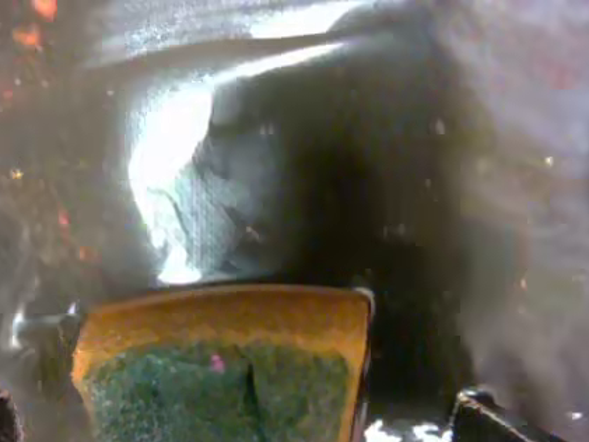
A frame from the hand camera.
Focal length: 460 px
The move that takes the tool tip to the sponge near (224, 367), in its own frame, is 0cm to the left, 2cm up and 1cm back.
